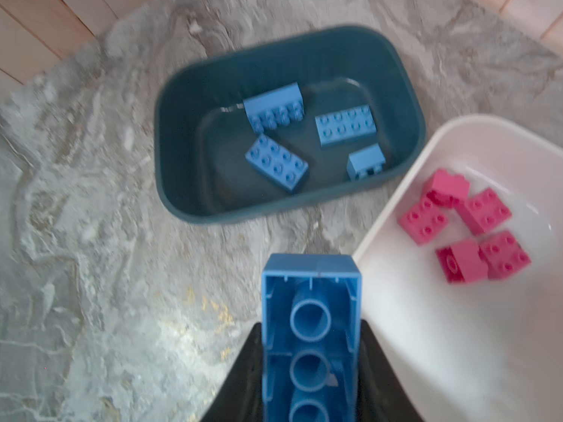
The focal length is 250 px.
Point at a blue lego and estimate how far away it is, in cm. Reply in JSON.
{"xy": [310, 285], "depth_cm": 8.3}
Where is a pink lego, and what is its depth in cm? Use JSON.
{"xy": [423, 222], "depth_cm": 23.9}
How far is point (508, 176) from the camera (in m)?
0.245
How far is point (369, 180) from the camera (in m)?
0.208
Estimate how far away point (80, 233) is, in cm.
28.4
